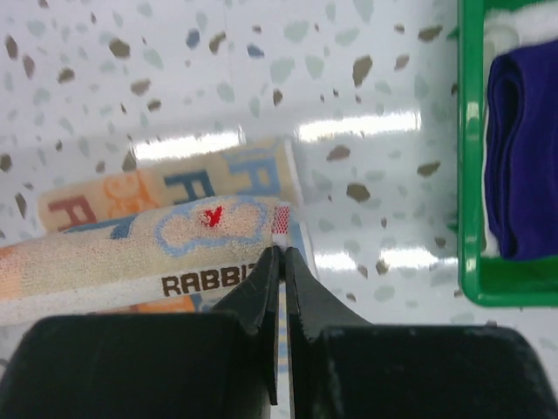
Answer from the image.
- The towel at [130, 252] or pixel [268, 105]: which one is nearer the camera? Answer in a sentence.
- Weighing the towel at [130, 252] against pixel [268, 105] for camera distance, the nearer is the towel at [130, 252].
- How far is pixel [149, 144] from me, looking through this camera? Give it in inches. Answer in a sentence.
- Pixel [149, 144] lies at roughly 12.7 in from the camera.
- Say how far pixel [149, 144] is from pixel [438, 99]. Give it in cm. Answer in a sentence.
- In the real scene, pixel [149, 144] and pixel [438, 99] are separated by 25.9 cm, point to point.
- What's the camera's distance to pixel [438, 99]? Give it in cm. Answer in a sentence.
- The distance from the camera to pixel [438, 99] is 27.9 cm.
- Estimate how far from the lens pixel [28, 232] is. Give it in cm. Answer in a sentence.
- The distance between the lens and pixel [28, 232] is 36.2 cm.
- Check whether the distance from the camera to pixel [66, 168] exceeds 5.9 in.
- yes
